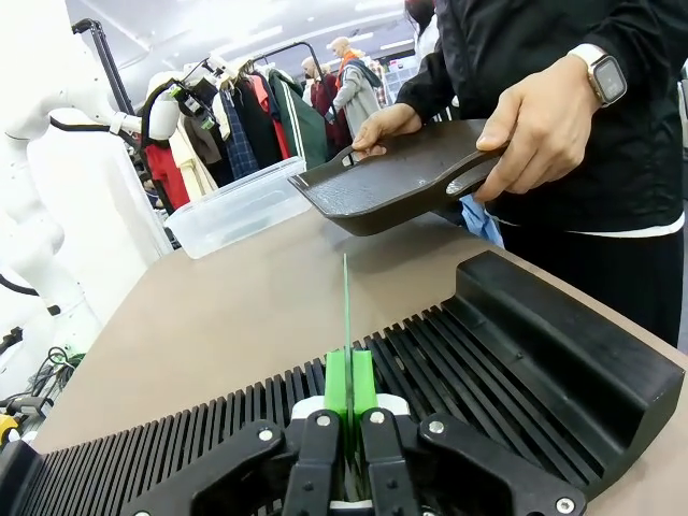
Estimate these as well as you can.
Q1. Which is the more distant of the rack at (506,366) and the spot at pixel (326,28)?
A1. the spot at pixel (326,28)

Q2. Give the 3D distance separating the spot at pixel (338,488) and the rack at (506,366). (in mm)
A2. about 149 mm

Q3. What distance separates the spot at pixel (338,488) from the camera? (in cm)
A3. about 8.4 cm

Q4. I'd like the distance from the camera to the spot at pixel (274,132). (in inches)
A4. about 72.3 in

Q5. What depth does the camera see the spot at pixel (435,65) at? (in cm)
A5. about 60.0 cm

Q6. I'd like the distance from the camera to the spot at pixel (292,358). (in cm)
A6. about 32.1 cm

